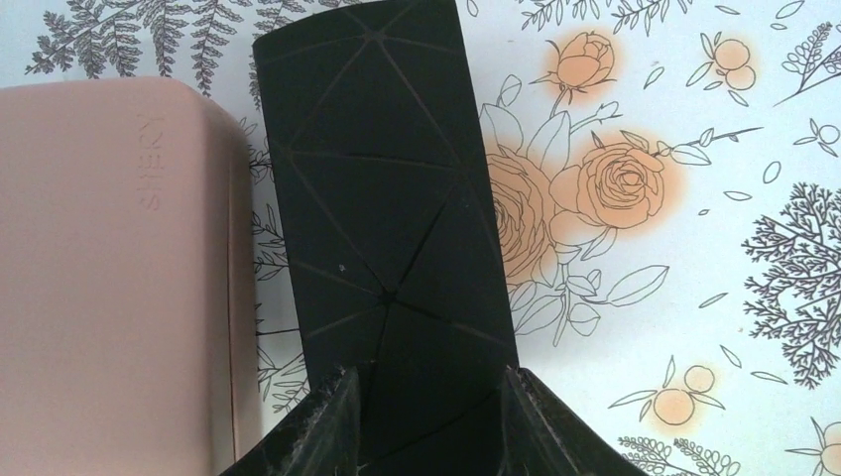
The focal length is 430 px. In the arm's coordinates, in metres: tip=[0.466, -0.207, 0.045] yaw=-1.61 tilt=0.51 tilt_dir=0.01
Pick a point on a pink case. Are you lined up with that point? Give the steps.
Pink case: pixel (130, 396)
Where the gripper would land: (430, 388)
Gap right in the picture ≈ -0.074 m
Gap up in the picture ≈ -0.003 m
Picture right, in the arm's axes = (cos(yaw), sin(yaw)) = (cos(-1.61), sin(-1.61)) = (-0.039, -0.999)
Picture up, in the arm's axes = (-sin(yaw), cos(yaw)) = (0.999, -0.039)
Move = gap right × picture right + gap up × picture up = -0.074 × (-0.039, -0.999) + (-0.003) × (0.999, -0.039) = (0.000, 0.074) m
Target = tip + move = (0.466, -0.207) + (0.000, 0.074) = (0.466, -0.133) m
Length of the move = √(0.000² + 0.074²) = 0.074 m
Lined up (within 0.02 m)? 0.074 ≥ 0.02, so no
